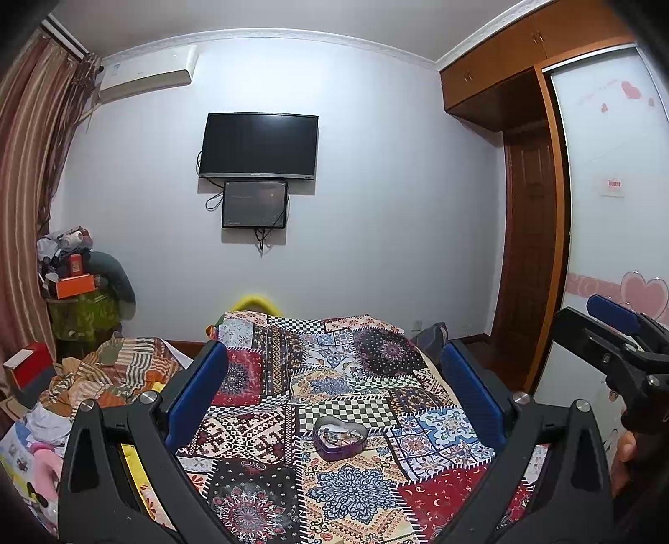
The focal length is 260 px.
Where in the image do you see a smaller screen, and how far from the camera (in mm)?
(255, 204), 1447 mm

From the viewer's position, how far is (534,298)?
155.9 centimetres

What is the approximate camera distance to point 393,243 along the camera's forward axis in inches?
69.78

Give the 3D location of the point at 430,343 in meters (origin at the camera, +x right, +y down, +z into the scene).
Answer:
(0.664, 0.515, 1.664)

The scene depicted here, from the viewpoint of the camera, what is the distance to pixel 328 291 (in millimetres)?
1720

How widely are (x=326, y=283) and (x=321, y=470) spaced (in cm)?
140.4

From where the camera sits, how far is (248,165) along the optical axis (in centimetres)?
139.9

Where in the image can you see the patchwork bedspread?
(334,376)

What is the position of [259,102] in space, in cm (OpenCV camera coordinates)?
(-50.6, -111.4, 139.8)

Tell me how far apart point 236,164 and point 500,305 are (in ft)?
7.775

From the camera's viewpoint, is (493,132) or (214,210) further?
(493,132)

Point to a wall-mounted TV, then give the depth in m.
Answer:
(259, 146), 1.396 m

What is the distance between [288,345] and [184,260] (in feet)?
3.497

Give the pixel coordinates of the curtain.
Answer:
[29, 209]

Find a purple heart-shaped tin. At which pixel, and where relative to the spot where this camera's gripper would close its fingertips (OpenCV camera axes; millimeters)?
(340,437), offset (9, 268, 261)

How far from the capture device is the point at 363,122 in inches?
62.28

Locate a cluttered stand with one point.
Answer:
(79, 301)

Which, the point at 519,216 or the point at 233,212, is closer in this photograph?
the point at 233,212

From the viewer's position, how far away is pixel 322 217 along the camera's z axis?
1.627 metres

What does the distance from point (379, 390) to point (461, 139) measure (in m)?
2.073

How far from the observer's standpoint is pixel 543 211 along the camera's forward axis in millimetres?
1471

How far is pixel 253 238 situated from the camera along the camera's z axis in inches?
60.88

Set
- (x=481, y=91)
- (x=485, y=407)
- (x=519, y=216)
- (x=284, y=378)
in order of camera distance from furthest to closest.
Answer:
(x=519, y=216) > (x=481, y=91) > (x=284, y=378) > (x=485, y=407)
